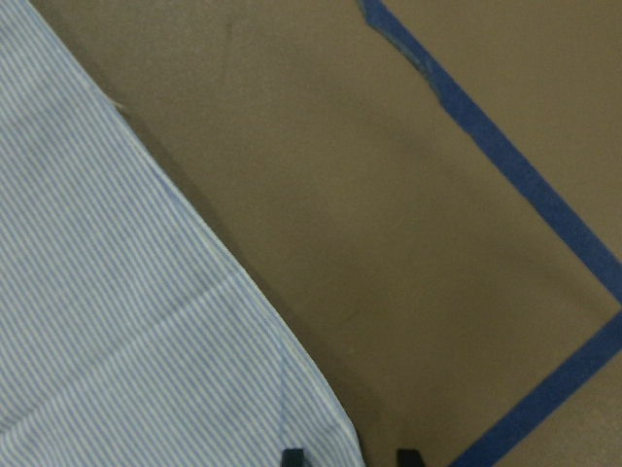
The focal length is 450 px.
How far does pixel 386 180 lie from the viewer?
6.43 inches

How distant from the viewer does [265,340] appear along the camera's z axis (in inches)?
6.19

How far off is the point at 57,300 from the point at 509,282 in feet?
0.530

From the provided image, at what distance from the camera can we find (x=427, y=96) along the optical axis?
0.166 meters

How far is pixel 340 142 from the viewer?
0.165 m

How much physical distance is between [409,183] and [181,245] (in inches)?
3.36

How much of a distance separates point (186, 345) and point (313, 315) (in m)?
0.046

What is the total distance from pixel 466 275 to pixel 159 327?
0.110 meters

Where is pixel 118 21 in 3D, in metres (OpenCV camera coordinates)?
(-0.074, -0.080, 0.170)

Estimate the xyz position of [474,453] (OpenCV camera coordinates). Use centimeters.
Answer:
(5.6, 7.6, 15.4)

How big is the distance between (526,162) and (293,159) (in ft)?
0.277

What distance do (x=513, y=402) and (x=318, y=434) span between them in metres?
0.069

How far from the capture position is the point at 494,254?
0.160 metres

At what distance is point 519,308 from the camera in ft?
0.520

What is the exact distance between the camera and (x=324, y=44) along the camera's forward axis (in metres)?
0.168

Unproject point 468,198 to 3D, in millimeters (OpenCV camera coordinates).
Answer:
(56, -12, 162)

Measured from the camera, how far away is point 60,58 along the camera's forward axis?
169mm

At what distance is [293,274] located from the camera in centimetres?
16.1
